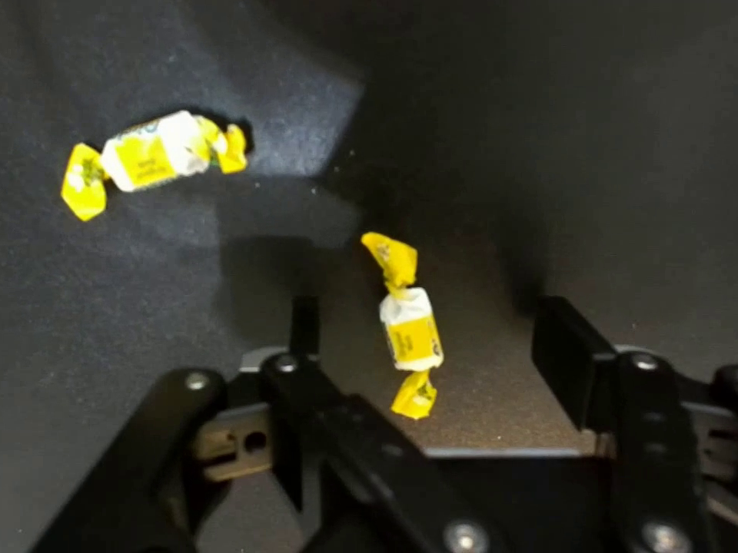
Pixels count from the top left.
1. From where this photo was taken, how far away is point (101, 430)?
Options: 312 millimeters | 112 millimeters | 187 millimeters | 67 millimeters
187 millimeters
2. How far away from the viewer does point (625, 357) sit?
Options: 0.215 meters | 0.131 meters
0.131 meters
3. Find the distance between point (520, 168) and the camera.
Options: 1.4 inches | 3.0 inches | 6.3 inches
6.3 inches
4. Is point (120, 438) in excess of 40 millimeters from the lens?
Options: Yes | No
Yes
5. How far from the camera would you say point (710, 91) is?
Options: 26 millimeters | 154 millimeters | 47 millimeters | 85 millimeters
154 millimeters
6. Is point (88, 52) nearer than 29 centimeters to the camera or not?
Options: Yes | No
Yes
